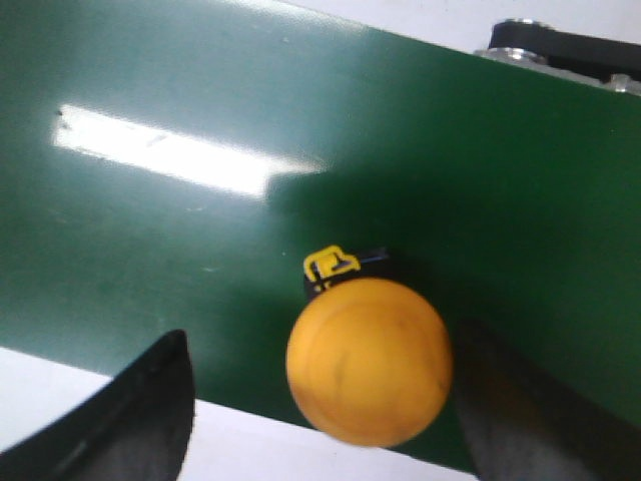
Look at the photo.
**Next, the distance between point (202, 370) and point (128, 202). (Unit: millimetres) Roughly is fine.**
68mm

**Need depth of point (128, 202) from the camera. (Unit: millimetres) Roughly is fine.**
182mm

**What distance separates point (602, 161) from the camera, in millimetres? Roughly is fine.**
180mm

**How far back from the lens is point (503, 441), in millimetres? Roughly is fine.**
89mm

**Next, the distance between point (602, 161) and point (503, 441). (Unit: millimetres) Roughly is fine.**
131mm

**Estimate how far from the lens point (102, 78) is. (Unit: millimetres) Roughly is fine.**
179mm

